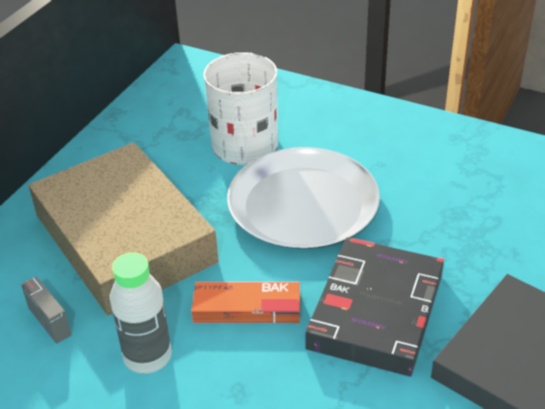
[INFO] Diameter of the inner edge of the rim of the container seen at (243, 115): 3 inches
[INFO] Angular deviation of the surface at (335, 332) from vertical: 90°
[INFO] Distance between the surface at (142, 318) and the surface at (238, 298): 5 inches
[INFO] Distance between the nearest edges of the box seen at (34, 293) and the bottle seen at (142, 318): 2 inches
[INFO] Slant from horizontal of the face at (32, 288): 1°
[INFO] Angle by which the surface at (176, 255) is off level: 90°
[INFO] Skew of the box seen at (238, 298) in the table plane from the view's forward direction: 87°
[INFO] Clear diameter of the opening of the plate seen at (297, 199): 6 inches
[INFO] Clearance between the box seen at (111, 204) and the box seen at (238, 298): 1 inch
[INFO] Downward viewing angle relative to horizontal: 42°
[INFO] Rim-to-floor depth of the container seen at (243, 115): 4 inches
